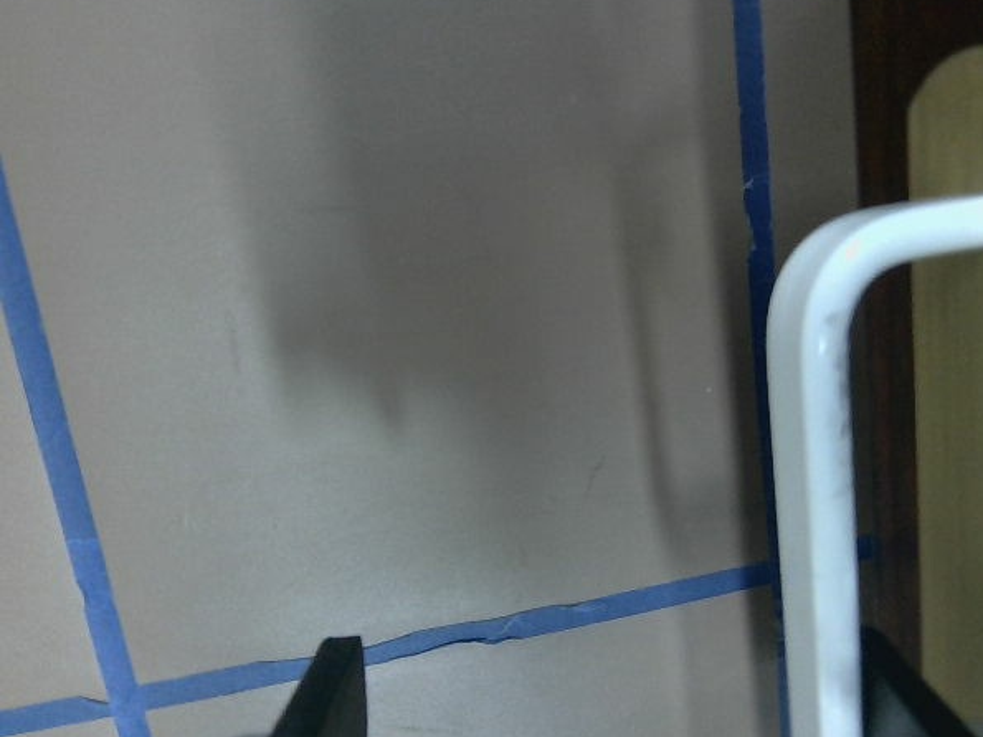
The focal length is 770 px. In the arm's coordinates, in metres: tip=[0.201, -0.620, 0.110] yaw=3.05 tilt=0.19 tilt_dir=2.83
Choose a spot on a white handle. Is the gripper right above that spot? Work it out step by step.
White handle: pixel (823, 280)
Where the gripper would land: (511, 488)
Offset right in the picture: about 0.043 m
Offset up in the picture: about 0.075 m
Picture right, in the arm's axes = (cos(yaw), sin(yaw)) = (cos(3.05), sin(3.05)) = (-0.996, 0.091)
Picture up, in the arm's axes = (-sin(yaw), cos(yaw)) = (-0.091, -0.996)
Move = offset right * picture right + offset up * picture up = 0.043 * (-0.996, 0.091) + 0.075 * (-0.091, -0.996) = (-0.050, -0.071) m
New position = tip + move = (0.201, -0.620) + (-0.050, -0.071) = (0.151, -0.691) m
Length of the move = sqrt((-0.050)^2 + (-0.071)^2) = 0.087 m
Lined up (within 0.02 m)? 0.087 >= 0.02, so no
